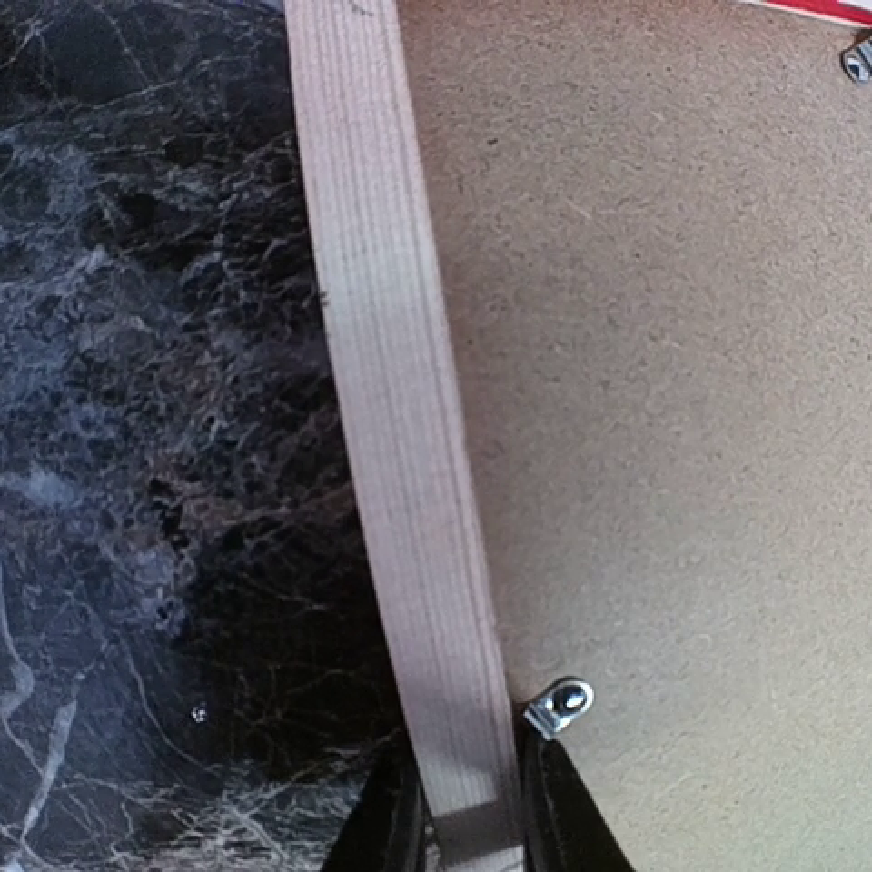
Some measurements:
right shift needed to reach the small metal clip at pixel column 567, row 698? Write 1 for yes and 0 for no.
1

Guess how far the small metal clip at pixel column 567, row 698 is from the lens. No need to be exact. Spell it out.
Ten centimetres

